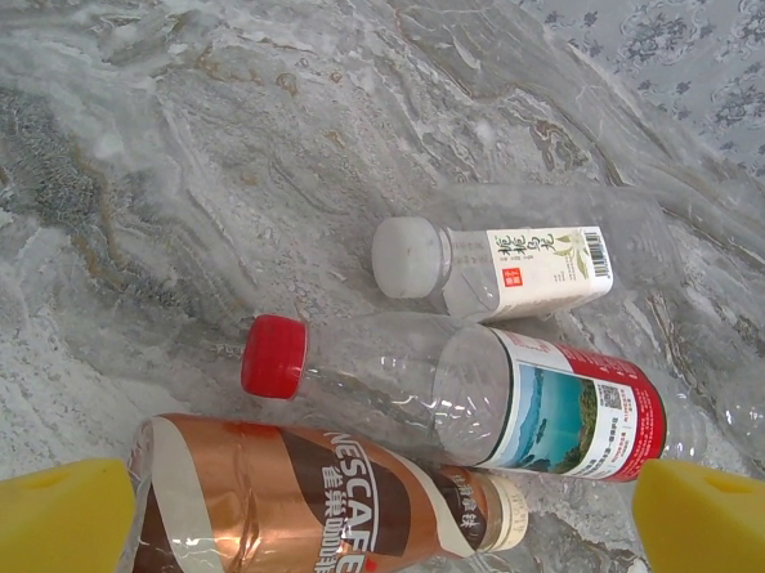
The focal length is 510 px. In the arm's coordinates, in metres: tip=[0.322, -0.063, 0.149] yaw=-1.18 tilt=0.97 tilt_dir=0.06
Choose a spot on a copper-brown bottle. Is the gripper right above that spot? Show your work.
Copper-brown bottle: pixel (304, 510)
Where the gripper would land: (278, 506)
Offset right in the picture: about 0.009 m
Offset up in the picture: about 0.000 m
Picture right, in the arm's axes = (cos(yaw), sin(yaw)) = (cos(-1.18), sin(-1.18)) = (0.381, -0.925)
Picture up, in the arm's axes = (-sin(yaw), cos(yaw)) = (0.925, 0.381)
Move = offset right * picture right + offset up * picture up = 0.009 * (0.381, -0.925) + 0.000 * (0.925, 0.381) = (0.003, -0.008) m
New position = tip + move = (0.322, -0.063) + (0.003, -0.008) = (0.325, -0.071) m
Length of the move = sqrt(0.003^2 + (-0.008)^2) = 0.009 m
Lined up (within 0.02 m)? 0.009 < 0.02, so yes
